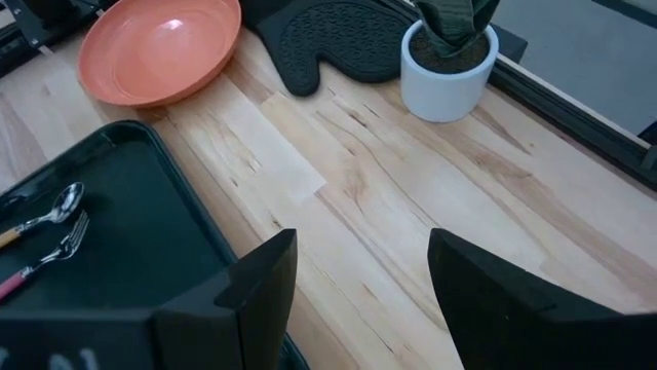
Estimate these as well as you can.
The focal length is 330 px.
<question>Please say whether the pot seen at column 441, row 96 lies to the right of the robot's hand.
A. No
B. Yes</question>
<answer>B</answer>
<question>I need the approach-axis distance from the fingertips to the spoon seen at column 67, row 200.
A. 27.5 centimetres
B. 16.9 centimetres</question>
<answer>A</answer>
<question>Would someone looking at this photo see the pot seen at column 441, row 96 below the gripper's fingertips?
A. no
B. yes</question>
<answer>A</answer>
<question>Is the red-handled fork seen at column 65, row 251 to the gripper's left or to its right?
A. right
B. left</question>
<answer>B</answer>
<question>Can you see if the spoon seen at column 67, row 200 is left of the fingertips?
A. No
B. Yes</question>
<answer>B</answer>
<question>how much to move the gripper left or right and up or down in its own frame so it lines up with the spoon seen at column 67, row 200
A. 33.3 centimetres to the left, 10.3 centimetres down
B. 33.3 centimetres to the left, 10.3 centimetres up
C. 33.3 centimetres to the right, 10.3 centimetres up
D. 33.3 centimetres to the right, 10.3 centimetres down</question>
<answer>A</answer>
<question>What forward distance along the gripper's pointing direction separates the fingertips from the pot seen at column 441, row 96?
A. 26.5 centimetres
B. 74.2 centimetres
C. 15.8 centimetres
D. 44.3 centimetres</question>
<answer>A</answer>
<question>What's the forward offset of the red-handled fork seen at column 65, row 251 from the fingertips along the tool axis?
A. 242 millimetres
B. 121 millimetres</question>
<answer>A</answer>
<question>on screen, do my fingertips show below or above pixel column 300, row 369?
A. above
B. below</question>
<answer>A</answer>
